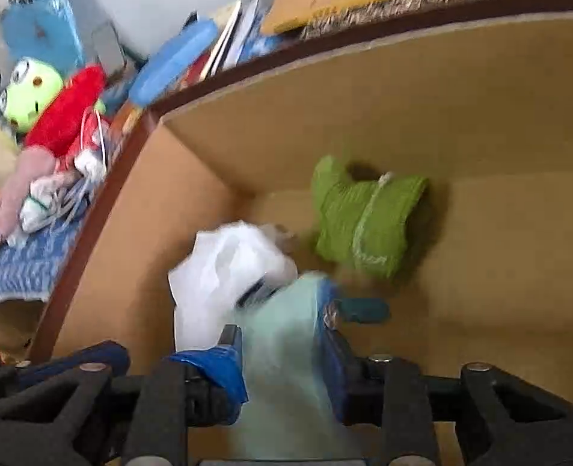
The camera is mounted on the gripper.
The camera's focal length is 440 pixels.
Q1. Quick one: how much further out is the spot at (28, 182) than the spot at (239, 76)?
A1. I'd say 34.4cm.

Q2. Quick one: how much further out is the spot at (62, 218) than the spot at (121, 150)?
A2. I'd say 30.6cm.

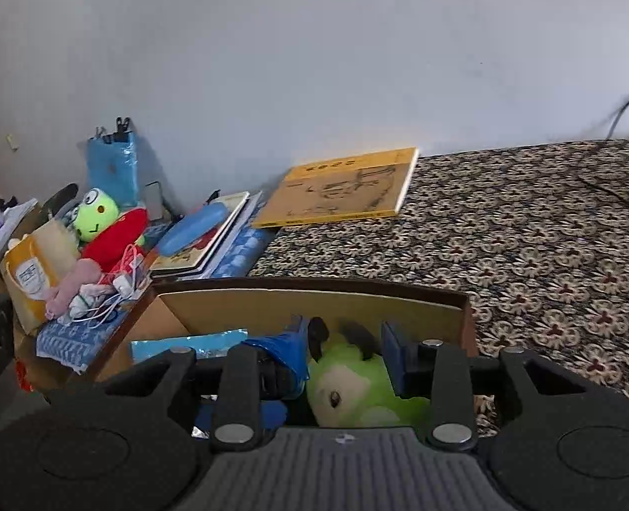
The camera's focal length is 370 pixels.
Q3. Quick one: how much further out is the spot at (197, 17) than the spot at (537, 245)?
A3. I'd say 22.8cm.

